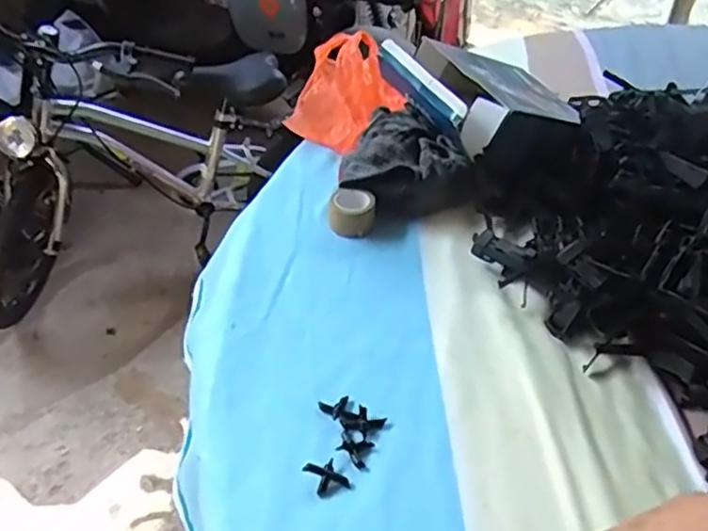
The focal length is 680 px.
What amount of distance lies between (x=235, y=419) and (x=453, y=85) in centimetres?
39.7

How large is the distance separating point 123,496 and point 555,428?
1110 mm

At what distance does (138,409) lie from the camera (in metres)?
1.457

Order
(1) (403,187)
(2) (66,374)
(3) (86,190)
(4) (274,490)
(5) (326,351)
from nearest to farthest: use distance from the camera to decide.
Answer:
1. (4) (274,490)
2. (5) (326,351)
3. (1) (403,187)
4. (2) (66,374)
5. (3) (86,190)

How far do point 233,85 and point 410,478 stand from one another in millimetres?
1200

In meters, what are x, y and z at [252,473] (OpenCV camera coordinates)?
(-0.058, 0.120, 0.390)

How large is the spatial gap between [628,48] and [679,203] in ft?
1.677

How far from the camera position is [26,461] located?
4.497 ft

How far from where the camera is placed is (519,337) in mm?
472

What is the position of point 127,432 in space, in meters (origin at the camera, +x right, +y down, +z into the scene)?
(-0.474, 0.350, 1.417)

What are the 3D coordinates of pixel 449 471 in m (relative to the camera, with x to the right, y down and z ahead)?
(0.056, 0.119, 0.393)

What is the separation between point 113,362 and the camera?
157.3 centimetres

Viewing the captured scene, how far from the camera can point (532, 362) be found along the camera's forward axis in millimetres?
456

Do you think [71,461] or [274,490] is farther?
[71,461]

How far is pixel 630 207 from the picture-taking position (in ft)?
1.519

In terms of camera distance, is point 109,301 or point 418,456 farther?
point 109,301

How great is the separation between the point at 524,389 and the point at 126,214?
1.830 m

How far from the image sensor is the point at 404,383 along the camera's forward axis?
0.440 m

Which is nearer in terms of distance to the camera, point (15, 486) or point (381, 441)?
point (381, 441)

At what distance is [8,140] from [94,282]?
560 millimetres

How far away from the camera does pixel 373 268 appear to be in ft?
1.740

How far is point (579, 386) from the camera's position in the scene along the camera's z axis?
44.3 cm

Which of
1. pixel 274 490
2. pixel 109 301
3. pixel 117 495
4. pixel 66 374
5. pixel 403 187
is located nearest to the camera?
pixel 274 490
